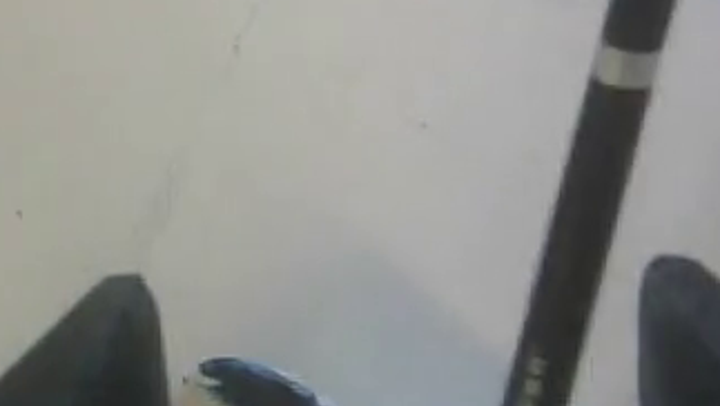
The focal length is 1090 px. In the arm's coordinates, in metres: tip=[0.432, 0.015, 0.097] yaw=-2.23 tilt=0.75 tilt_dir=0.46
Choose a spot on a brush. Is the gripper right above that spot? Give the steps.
Brush: at (625, 65)
Where the gripper would land: (704, 230)
Offset right in the image ≈ -0.015 m
Offset up in the image ≈ 0.028 m
Image right, in the arm's axes = (cos(yaw), sin(yaw)) = (cos(-2.23), sin(-2.23)) = (-0.612, -0.790)
Image up, in the arm's axes = (-sin(yaw), cos(yaw)) = (0.790, -0.612)
Move = offset right × image right + offset up × image up = -0.015 × (-0.612, -0.790) + 0.028 × (0.790, -0.612) = (0.031, -0.005) m
New position = tip + move = (0.432, 0.015) + (0.031, -0.005) = (0.463, 0.010) m
Length of the move = √(0.031² + (-0.005)²) = 0.031 m
Lined up (within 0.02 m)? 0.031 ≥ 0.02, so no
